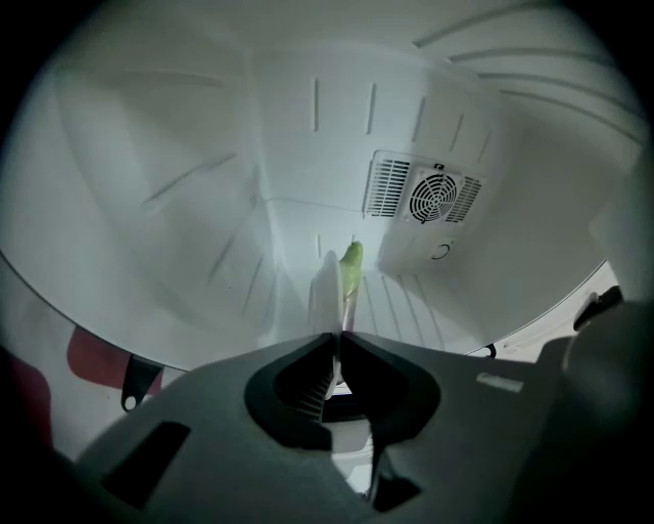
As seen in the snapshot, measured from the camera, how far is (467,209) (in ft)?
0.741

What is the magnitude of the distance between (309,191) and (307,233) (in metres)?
0.077

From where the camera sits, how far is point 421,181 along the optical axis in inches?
7.65

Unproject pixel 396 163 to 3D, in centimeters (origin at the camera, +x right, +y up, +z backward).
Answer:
(8.9, 13.1, -17.8)

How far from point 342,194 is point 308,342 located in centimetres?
19.5

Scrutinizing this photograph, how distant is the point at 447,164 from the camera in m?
0.171

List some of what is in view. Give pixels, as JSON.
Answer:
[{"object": "plate", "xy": [327, 296]}]

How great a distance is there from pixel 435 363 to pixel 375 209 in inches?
8.73

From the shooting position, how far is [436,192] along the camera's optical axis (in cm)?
20.6

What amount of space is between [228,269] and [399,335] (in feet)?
0.921

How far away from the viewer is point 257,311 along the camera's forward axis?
0.206 metres

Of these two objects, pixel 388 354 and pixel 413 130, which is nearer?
pixel 388 354

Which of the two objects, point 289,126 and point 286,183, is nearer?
point 289,126

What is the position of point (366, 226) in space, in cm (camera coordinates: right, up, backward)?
(6.2, 5.9, -25.9)

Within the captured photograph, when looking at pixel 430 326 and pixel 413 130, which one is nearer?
pixel 413 130

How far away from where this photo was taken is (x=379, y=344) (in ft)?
0.274

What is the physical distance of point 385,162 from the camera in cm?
17.8

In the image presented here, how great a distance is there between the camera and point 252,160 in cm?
16.3
